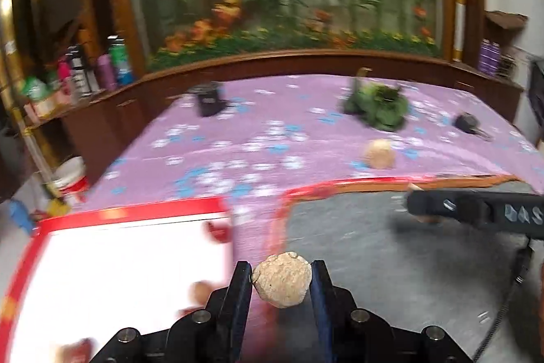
object width the brown round nut-like fruit at (282,281)	2.6 centimeters
camera depth of the brown round nut-like fruit at (282,281)	10.7 centimeters
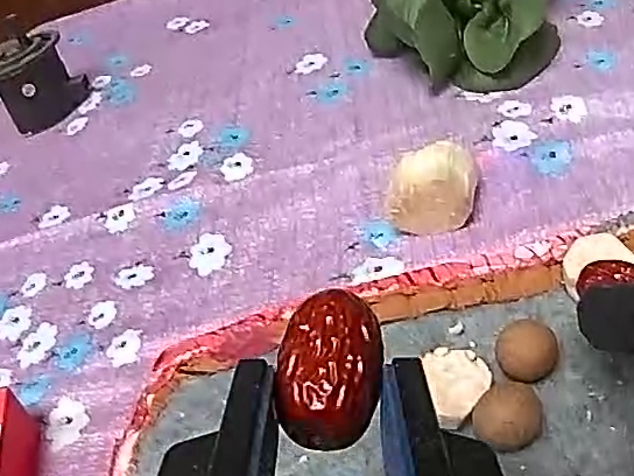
object width the red date at (325,385)	1.8 centimeters
camera depth of the red date at (325,385)	11.4 centimeters
